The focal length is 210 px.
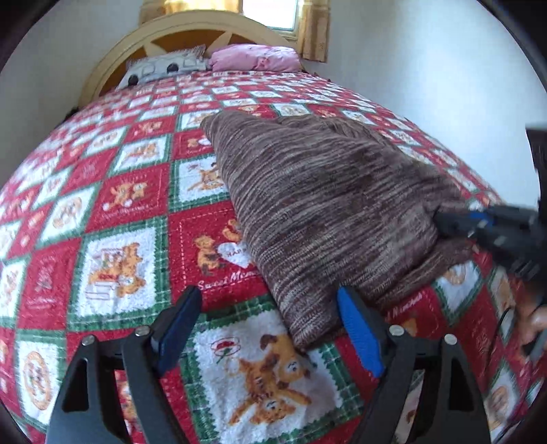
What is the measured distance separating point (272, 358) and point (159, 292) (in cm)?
8.4

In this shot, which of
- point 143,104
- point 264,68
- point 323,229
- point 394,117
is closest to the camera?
point 323,229

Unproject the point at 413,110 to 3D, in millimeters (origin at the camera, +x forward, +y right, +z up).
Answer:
(1172, 1185, 1002)

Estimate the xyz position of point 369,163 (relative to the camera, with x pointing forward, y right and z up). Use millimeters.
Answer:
(138, 76, 52)

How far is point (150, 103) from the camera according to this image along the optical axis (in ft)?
1.510

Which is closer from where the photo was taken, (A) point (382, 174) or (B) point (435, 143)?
(A) point (382, 174)

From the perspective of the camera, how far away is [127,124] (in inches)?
12.57

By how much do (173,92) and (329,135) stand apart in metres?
0.668

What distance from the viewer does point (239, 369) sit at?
0.096 meters

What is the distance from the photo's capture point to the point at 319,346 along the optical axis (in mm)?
106

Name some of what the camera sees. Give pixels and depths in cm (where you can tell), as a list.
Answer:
- bed (112, 211): 17.0 cm
- red patchwork quilt (68, 239)
- brown sweater (325, 192): 13.2 cm

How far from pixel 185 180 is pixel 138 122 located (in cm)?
27.1

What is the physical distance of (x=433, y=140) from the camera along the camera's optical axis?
485mm

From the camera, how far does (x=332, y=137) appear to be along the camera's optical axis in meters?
0.154

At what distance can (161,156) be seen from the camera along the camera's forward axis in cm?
23.7

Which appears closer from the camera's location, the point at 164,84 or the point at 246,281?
the point at 246,281

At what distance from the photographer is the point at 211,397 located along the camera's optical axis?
83mm

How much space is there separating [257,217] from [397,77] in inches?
78.93
